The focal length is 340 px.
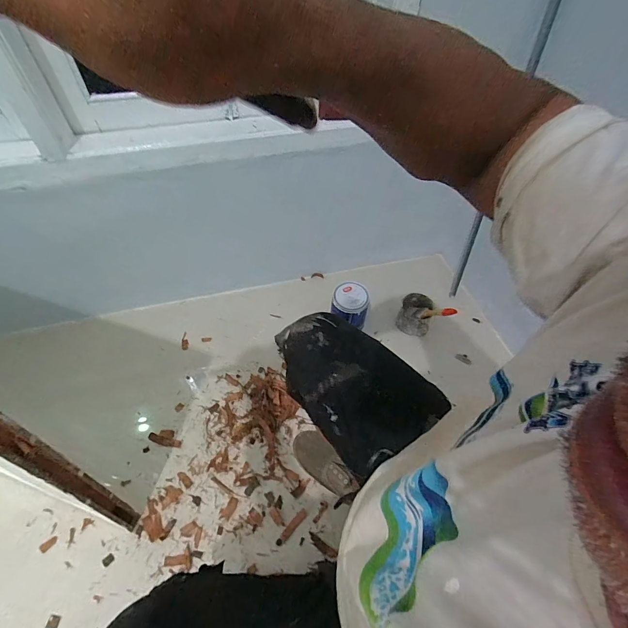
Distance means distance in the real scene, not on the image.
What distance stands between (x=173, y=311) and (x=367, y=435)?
2.615 ft

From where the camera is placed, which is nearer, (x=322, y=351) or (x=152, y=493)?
(x=322, y=351)

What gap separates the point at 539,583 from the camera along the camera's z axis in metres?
0.152

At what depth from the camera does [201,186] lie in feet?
2.971

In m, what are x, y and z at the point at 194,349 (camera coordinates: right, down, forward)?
(-0.356, 0.106, 1.011)

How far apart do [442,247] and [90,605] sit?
4.438ft

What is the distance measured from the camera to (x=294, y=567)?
2.324 feet

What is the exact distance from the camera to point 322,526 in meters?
0.753

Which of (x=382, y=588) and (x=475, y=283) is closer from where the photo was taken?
(x=382, y=588)

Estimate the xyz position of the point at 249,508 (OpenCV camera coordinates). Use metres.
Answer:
(-0.146, 0.439, 0.770)

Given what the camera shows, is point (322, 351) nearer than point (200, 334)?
Yes

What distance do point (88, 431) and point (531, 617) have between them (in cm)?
94.3

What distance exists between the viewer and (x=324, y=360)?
517mm

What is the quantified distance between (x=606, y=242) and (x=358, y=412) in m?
0.376

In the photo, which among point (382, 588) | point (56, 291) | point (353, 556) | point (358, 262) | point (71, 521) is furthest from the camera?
point (358, 262)

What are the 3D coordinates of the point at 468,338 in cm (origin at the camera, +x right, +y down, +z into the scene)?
(48.5, 7.7, 107.1)

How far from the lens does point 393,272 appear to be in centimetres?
120.6

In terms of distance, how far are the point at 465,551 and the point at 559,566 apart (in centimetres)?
6.5

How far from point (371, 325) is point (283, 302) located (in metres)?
0.295

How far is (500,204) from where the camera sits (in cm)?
27.0

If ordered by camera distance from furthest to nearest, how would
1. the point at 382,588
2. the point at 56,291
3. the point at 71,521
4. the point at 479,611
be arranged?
the point at 56,291
the point at 71,521
the point at 382,588
the point at 479,611

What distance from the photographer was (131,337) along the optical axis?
1.015 m

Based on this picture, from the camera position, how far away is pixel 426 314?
1.009 m
